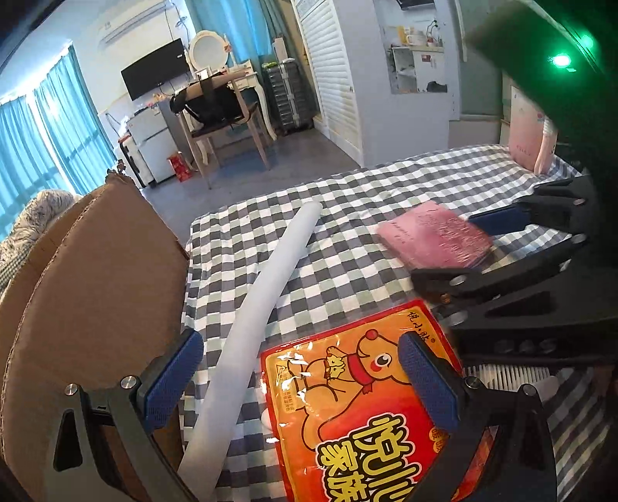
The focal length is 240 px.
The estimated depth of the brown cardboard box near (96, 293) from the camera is 8.6 cm.
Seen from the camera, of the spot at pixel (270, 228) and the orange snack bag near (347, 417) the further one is the spot at pixel (270, 228).
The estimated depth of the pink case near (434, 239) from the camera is 14.2 cm.
